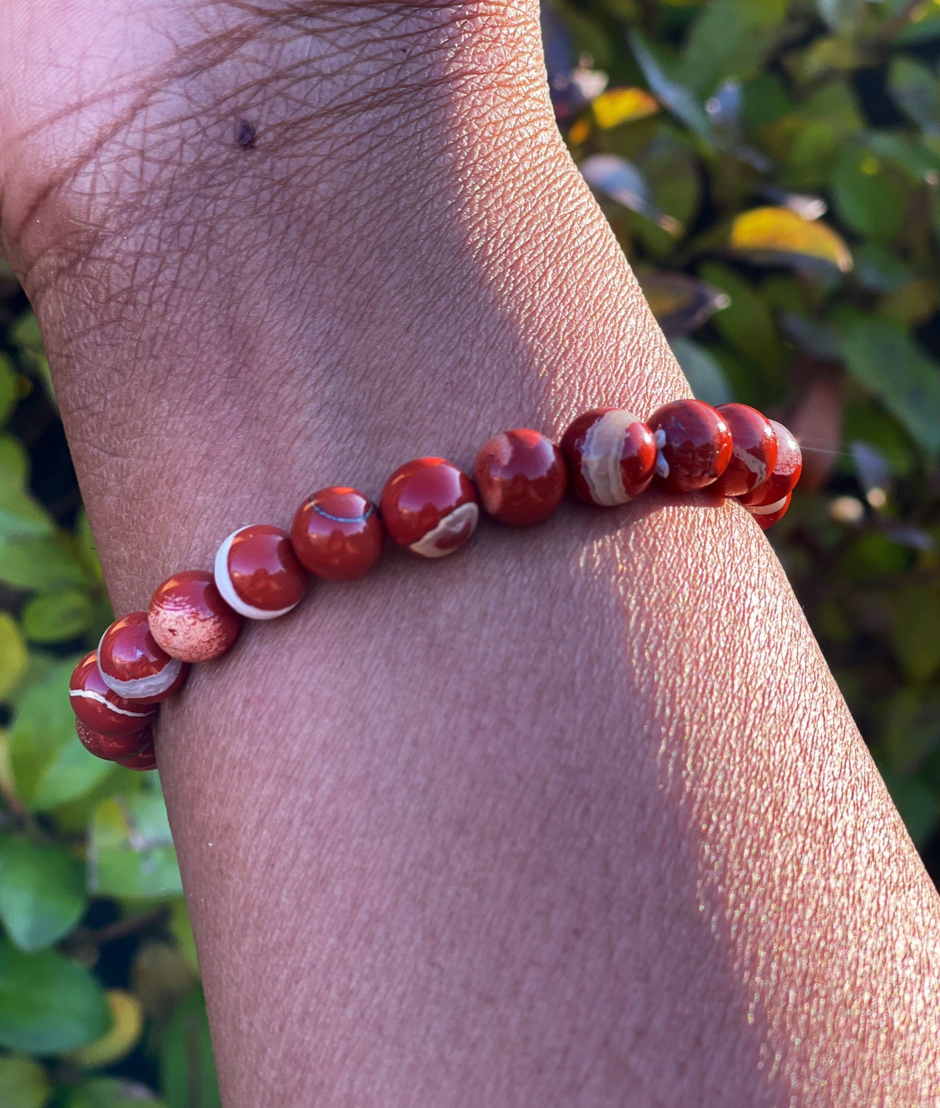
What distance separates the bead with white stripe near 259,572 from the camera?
12.9 centimeters

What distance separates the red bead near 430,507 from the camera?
12.7 centimeters

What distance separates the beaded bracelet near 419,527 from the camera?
12.8 centimeters

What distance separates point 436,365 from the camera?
13.5 centimeters

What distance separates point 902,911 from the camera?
12.5 centimeters

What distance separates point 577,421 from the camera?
13.5 centimeters

